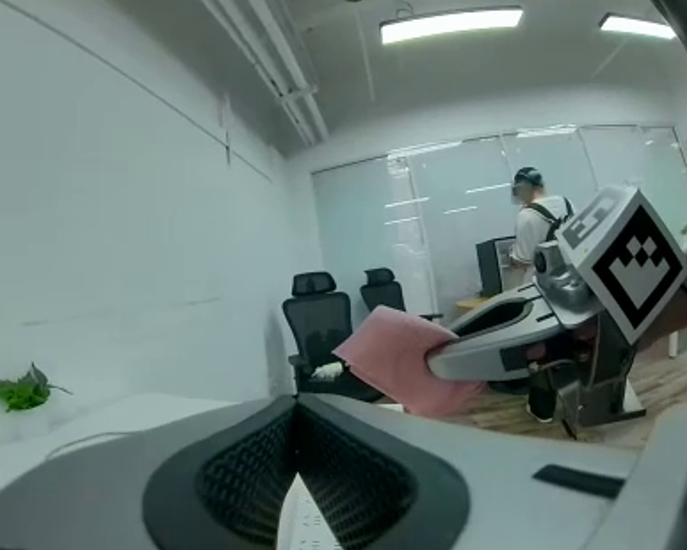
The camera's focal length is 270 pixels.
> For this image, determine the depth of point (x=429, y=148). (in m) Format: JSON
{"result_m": 2.8}
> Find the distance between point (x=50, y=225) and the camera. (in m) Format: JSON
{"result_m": 0.5}
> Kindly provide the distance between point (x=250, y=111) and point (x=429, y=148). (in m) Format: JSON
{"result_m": 1.9}
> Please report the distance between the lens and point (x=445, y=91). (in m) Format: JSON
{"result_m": 2.7}
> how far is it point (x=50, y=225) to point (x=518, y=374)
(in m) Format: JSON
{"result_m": 1.1}
